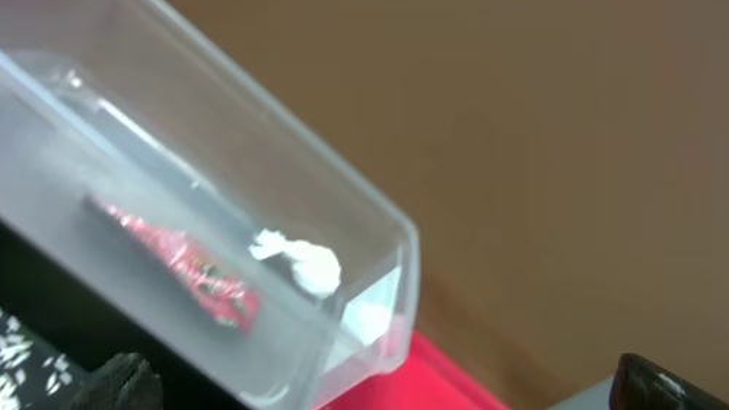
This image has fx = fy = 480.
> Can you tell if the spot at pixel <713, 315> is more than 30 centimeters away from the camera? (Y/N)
Y
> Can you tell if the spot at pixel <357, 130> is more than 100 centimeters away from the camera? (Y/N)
N
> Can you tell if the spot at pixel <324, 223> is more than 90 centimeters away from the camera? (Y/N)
N
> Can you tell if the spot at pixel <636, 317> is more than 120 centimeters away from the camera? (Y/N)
N
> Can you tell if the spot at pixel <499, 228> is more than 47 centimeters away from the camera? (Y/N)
Y
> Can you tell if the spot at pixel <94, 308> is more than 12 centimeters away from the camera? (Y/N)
Y
